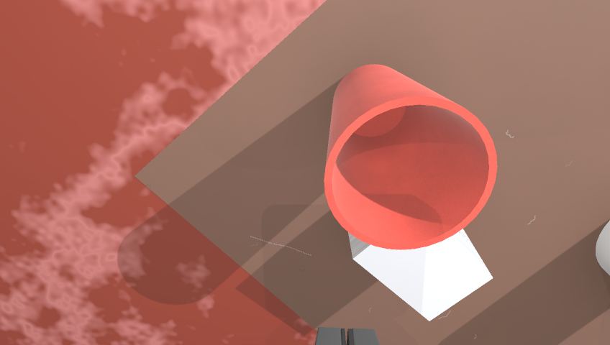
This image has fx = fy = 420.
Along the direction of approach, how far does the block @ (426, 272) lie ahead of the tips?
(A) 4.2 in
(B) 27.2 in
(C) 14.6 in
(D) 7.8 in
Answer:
A
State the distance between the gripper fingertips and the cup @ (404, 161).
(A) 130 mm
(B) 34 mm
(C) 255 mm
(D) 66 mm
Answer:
A
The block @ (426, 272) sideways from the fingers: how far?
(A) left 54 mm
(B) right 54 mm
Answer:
B
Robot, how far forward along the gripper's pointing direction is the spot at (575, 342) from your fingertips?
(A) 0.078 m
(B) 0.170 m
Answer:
B
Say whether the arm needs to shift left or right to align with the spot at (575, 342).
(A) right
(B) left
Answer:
A
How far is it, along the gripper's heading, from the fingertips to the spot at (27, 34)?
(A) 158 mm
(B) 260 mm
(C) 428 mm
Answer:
A
